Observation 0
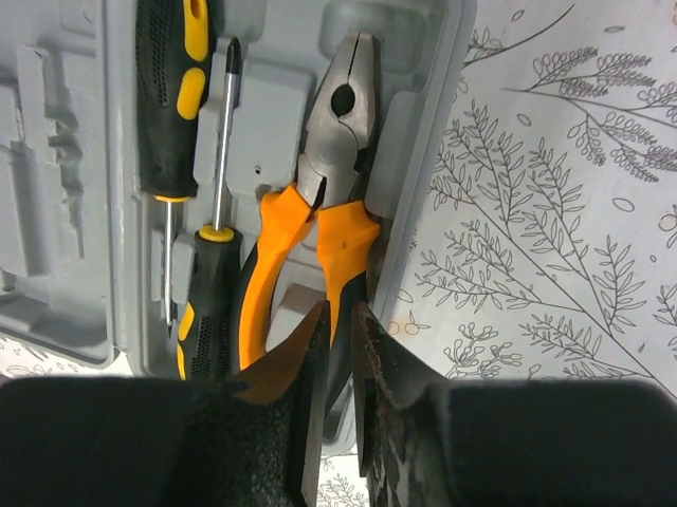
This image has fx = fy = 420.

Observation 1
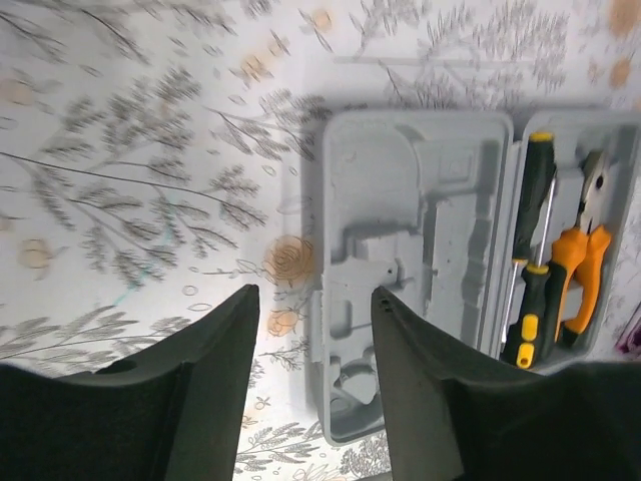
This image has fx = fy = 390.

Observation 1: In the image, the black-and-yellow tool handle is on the right.
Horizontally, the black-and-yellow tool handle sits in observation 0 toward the left.
